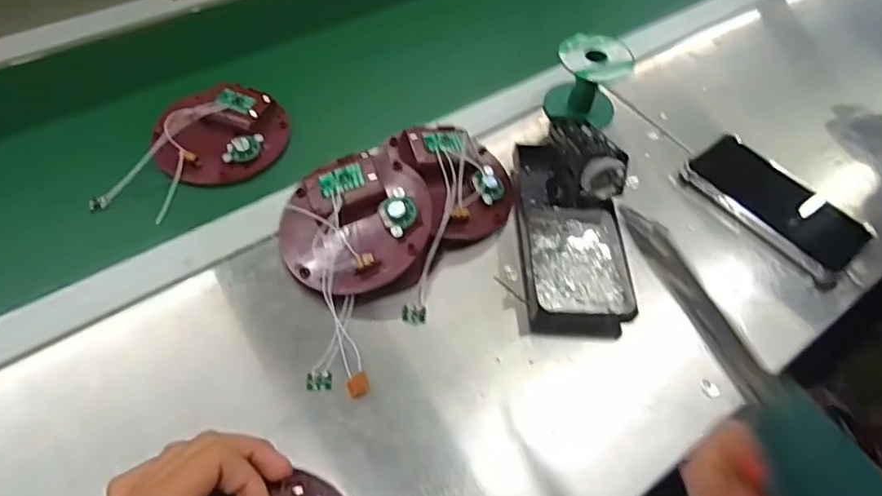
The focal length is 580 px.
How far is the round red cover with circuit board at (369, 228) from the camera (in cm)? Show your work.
Endpoints: (278, 232), (435, 232)
Physical size ≈ 12.4 cm
Size in the image = 435 − 278 = 157 px
Depth = focal length × physical size / size in the image = 580 × 12.4 / 157 = 45.8 cm
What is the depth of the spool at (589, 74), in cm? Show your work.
Endpoints: (603, 35), (577, 120)
Physical size ≈ 8.7 cm
Size in the image = √((603 − 577)² + (120 − 35)²) = 89 px
Depth = focal length × physical size / size in the image = 580 × 8.7 / 89 = 56.7 cm
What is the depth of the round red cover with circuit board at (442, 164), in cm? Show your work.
Endpoints: (415, 125), (477, 242)
Physical size ≈ 11.3 cm
Size in the image = √((477 − 415)² + (242 − 125)²) = 132 px
Depth = focal length × physical size / size in the image = 580 × 11.3 / 132 = 49.7 cm
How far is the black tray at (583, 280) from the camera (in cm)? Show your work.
Endpoints: (576, 209), (576, 336)
Physical size ≈ 10.1 cm
Size in the image = 336 − 209 = 127 px
Depth = focal length × physical size / size in the image = 580 × 10.1 / 127 = 46.1 cm
